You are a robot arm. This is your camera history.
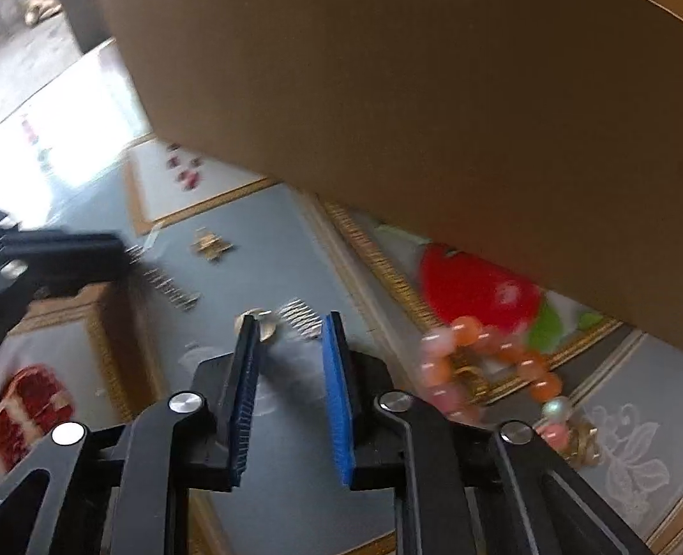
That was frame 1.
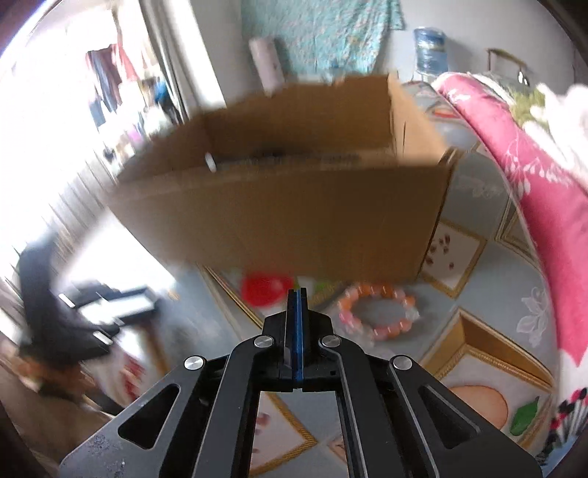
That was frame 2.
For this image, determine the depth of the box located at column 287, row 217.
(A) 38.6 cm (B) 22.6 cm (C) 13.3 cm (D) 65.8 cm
(C) 13.3 cm
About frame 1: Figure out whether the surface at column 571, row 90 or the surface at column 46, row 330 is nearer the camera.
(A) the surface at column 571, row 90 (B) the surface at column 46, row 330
(A) the surface at column 571, row 90
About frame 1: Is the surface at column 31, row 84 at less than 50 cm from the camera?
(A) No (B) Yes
(A) No
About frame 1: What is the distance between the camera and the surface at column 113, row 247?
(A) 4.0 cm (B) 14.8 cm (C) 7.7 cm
(B) 14.8 cm
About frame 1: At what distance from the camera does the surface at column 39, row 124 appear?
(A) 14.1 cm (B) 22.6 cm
(B) 22.6 cm
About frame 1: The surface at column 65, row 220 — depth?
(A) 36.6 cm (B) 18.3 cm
(B) 18.3 cm
